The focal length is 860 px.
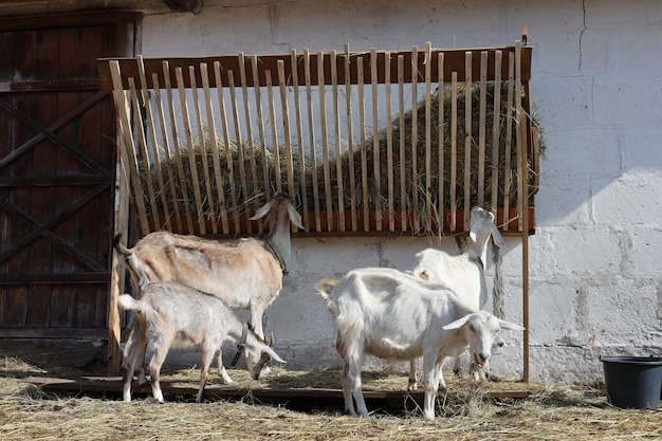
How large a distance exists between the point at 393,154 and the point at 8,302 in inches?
177

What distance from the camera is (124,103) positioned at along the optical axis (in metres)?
8.18

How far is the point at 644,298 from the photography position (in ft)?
27.0

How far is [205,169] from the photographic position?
8312 millimetres

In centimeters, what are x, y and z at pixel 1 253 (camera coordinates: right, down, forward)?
(-360, 36, 939)

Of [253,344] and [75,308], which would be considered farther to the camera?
[75,308]

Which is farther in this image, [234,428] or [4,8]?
[4,8]

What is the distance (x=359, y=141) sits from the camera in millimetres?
8695

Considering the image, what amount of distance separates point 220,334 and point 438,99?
3116mm

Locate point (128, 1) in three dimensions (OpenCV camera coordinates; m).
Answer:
(-2.21, -2.39, 9.38)

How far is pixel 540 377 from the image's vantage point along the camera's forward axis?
325 inches

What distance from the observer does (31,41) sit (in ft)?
31.6

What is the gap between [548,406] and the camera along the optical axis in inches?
271

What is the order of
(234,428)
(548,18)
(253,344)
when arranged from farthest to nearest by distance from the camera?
(548,18)
(253,344)
(234,428)

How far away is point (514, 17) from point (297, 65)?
8.00 ft

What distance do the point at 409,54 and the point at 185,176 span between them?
8.65 feet

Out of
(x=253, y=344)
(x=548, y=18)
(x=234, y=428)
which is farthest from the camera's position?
(x=548, y=18)

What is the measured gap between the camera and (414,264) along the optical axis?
332 inches

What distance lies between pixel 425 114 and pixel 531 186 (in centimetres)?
123

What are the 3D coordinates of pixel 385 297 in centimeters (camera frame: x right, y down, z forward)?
(42, 60, 666)

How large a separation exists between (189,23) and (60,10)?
1.49 metres

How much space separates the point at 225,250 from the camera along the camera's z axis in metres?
8.05
